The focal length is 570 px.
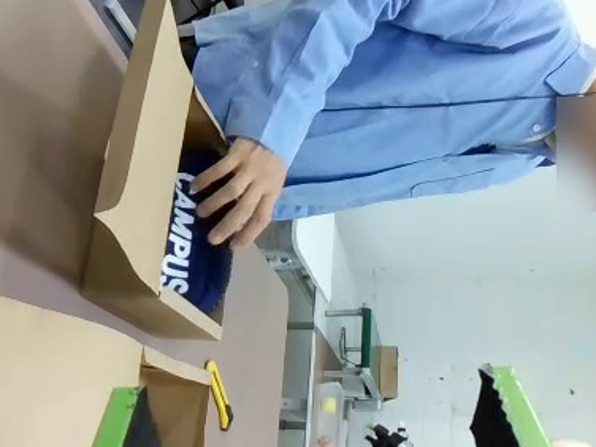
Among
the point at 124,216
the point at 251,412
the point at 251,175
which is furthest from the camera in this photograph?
the point at 251,412

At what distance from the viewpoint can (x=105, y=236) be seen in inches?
21.30

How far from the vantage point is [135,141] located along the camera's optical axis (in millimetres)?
357

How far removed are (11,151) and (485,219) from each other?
326.7 cm

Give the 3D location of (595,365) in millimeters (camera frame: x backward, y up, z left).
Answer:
(-3240, -884, -1891)

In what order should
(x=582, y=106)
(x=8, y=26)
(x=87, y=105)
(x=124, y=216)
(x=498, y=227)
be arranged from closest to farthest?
(x=124, y=216), (x=8, y=26), (x=87, y=105), (x=582, y=106), (x=498, y=227)

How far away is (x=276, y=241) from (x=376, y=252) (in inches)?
87.66

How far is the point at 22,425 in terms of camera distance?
0.324m

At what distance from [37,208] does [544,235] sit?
134.60 inches

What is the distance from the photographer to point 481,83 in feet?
2.538

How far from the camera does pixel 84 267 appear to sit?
21.23 inches

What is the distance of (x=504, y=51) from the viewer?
763mm

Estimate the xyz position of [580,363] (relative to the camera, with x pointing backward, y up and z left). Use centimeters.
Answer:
(-326.8, -87.3, -179.7)

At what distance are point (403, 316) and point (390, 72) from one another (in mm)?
3103

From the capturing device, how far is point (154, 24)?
0.402m

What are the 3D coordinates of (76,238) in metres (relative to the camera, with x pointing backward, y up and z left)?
(-0.531, -0.014, 0.215)

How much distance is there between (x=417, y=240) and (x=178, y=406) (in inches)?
124.27

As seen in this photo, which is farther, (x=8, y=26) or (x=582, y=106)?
(x=582, y=106)

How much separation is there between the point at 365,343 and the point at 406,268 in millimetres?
1744

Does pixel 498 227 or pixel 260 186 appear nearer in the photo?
pixel 260 186

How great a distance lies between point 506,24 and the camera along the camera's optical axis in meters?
0.714

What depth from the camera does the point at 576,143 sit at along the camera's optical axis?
72.6 cm

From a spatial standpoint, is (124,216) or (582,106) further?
(582,106)
